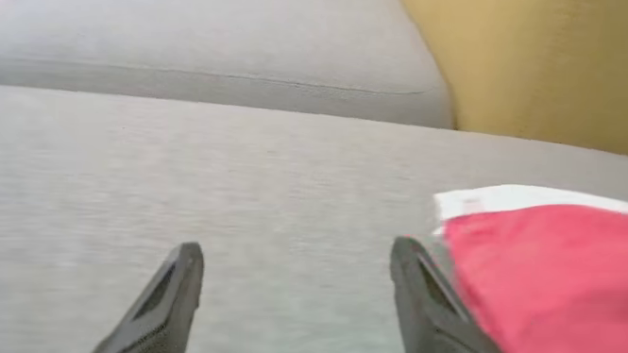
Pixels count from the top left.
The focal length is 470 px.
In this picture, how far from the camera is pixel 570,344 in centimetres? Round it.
16 cm
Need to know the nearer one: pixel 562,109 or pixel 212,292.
Pixel 212,292
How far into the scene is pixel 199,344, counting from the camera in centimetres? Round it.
18 cm
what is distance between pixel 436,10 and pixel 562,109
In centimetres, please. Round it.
29 cm
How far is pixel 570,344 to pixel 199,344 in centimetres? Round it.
13 cm
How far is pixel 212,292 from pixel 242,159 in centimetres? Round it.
11 cm
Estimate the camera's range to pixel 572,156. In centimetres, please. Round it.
38 cm
